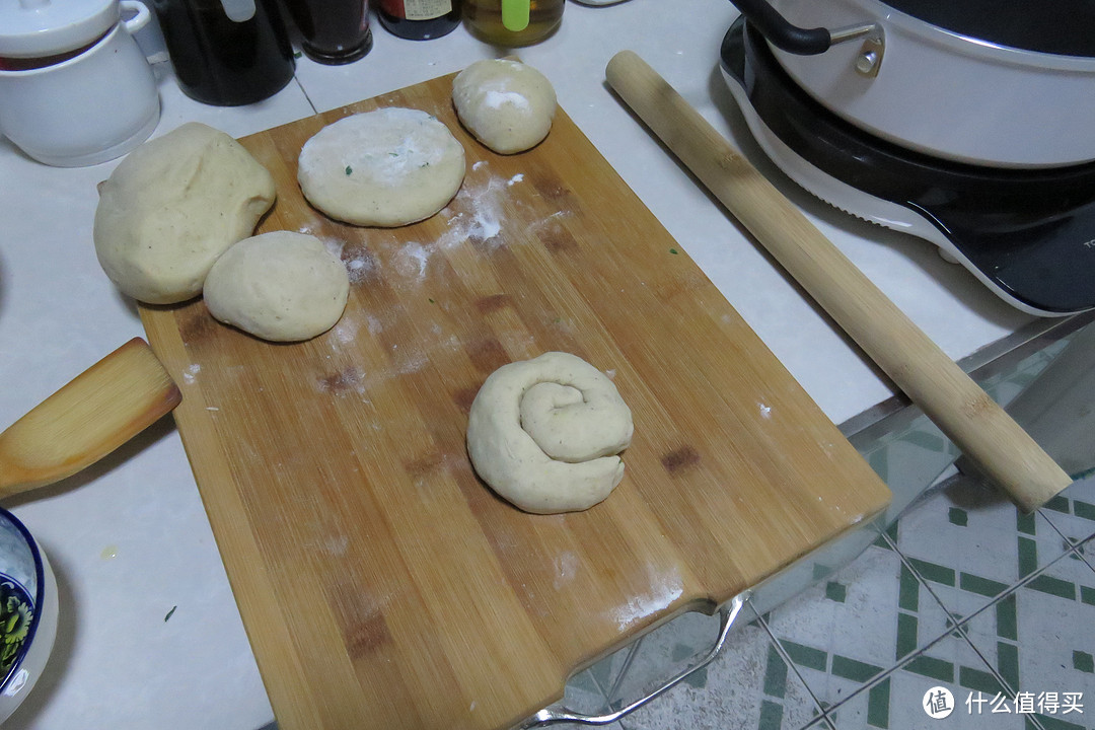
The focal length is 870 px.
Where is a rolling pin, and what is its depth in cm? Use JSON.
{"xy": [843, 290], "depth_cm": 50.1}
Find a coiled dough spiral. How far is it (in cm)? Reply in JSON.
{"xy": [549, 434], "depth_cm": 43.7}
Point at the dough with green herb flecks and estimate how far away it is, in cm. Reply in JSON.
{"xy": [382, 166], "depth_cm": 52.3}
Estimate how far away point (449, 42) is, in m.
0.661
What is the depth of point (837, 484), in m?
0.451
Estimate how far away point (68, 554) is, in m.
0.427
